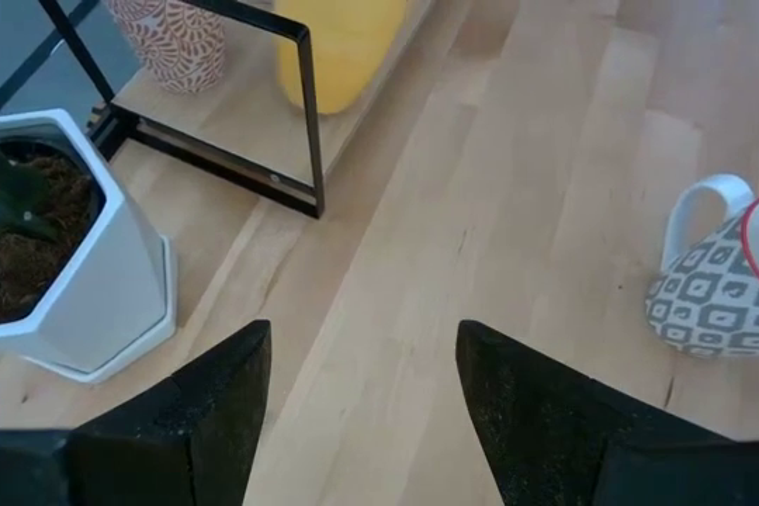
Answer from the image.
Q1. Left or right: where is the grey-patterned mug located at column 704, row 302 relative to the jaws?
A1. Right for the grey-patterned mug located at column 704, row 302.

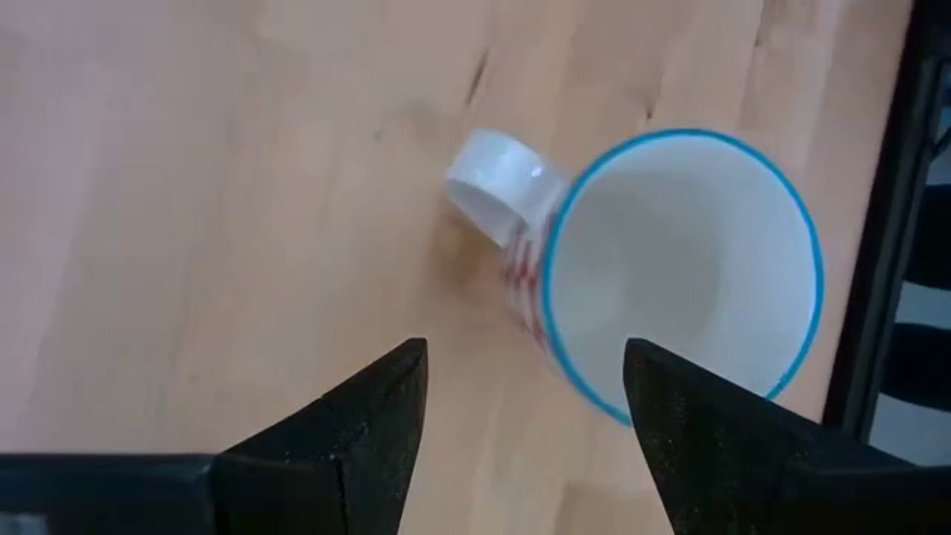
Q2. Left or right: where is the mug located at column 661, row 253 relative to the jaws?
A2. Right for the mug located at column 661, row 253.

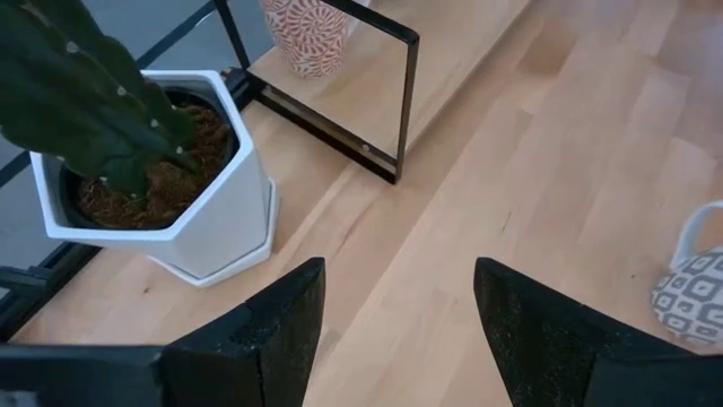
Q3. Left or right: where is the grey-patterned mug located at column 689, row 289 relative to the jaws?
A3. Right for the grey-patterned mug located at column 689, row 289.

